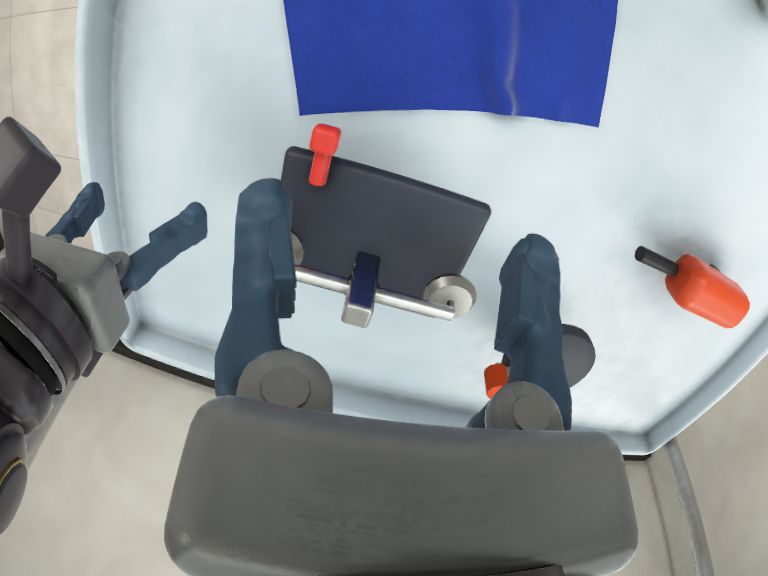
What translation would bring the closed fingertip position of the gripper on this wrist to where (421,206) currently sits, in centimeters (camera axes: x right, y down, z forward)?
(2.1, -4.1, 14.7)

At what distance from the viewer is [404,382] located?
0.521 metres

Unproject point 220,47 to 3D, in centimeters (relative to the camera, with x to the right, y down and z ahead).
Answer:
(-14.2, -20.9, 25.6)

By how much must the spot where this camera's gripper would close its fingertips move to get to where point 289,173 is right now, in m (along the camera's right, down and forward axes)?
(-0.076, -0.064, 0.137)

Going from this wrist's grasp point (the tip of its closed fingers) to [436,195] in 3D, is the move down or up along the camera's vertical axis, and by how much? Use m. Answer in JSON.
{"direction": "up", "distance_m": 0.048}

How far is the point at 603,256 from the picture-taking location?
362 millimetres

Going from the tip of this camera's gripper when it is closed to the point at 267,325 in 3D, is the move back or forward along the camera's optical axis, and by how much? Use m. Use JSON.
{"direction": "back", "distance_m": 0.046}

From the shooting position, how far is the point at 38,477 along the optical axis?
1.035 m

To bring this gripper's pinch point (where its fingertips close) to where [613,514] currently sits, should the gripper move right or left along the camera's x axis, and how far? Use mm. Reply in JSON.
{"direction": "right", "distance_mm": 30}

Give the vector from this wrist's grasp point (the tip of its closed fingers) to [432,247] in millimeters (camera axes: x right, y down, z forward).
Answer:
(31, -13, 169)

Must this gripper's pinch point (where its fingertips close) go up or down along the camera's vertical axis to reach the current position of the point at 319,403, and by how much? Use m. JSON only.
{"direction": "down", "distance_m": 0.040}

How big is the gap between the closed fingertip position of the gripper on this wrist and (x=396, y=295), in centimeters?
13.0

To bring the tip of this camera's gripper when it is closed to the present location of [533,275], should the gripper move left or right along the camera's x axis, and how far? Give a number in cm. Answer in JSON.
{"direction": "right", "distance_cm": 3.9}

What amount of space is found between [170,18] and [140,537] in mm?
1758

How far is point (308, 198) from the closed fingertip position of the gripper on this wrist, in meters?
0.169

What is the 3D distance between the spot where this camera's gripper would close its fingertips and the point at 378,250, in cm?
17.6

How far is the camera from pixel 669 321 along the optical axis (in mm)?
414

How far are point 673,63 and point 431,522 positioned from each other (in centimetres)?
39.1

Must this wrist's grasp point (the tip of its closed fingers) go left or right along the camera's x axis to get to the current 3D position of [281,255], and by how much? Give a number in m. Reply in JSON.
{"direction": "left", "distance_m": 0.032}
